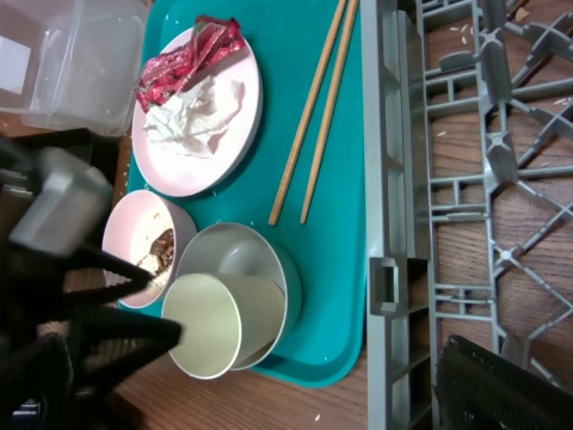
Pushing it away from the image centre, which direction does the tissue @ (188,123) go: right or left? left
In the camera image, which side of the tissue, right or left, is the one nearer the gripper? right
